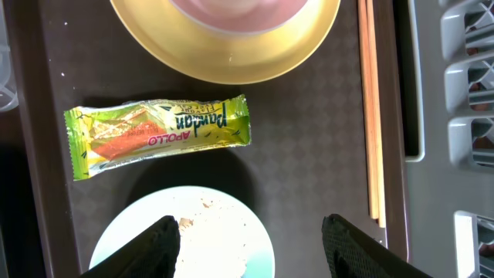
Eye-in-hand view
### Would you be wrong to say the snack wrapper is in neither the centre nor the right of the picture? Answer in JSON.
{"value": "no"}

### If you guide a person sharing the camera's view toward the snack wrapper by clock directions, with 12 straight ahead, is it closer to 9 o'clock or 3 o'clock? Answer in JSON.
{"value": "9 o'clock"}

